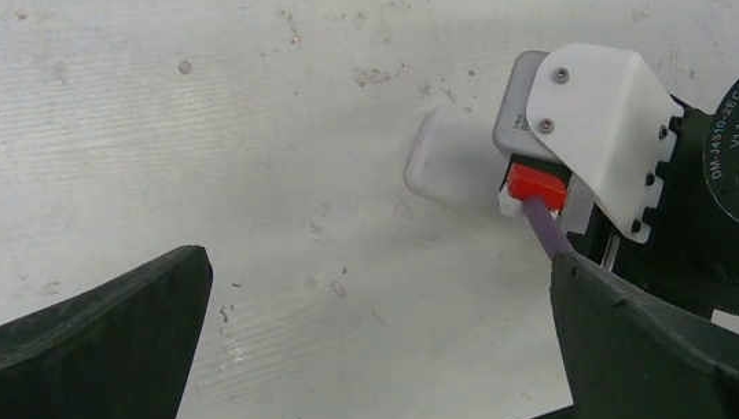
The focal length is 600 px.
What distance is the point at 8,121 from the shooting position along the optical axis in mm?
288

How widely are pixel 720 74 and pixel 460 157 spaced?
0.229 meters

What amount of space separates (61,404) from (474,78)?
315 millimetres

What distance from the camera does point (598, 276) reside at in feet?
0.384

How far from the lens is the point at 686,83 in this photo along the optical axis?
41.5 centimetres

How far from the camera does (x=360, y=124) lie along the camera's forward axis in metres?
0.341

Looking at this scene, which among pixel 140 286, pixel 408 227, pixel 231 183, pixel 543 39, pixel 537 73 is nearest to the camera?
pixel 140 286

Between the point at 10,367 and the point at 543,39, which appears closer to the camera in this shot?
the point at 10,367

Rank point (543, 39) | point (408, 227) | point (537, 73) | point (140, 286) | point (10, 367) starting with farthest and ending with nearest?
1. point (543, 39)
2. point (408, 227)
3. point (537, 73)
4. point (140, 286)
5. point (10, 367)

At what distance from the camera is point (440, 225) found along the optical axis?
0.357 meters

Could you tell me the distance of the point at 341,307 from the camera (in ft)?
1.116

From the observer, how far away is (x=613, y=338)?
10.4 centimetres

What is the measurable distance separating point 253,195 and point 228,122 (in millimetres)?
41

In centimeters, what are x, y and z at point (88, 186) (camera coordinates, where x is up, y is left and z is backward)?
(1.2, 13.8, -29.9)

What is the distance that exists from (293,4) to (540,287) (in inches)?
9.04

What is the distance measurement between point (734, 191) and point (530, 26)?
0.833ft

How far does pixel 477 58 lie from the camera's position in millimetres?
363

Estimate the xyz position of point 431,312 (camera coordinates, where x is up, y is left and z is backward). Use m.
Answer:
(-0.062, -0.038, -0.357)

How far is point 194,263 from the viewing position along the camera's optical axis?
0.462ft

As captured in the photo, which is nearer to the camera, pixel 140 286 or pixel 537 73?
pixel 140 286

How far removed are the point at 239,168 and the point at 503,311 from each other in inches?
7.21

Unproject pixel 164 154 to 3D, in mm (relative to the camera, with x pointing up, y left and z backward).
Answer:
(28, 105, -310)

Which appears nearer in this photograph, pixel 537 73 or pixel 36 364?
pixel 36 364
